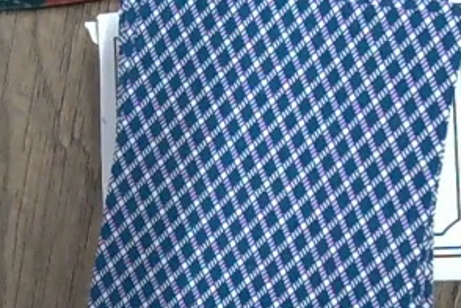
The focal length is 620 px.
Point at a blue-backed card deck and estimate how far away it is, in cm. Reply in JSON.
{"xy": [278, 198], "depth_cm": 11.5}
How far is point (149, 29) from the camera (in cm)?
11.8
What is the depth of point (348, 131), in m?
0.11
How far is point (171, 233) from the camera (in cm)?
11.8
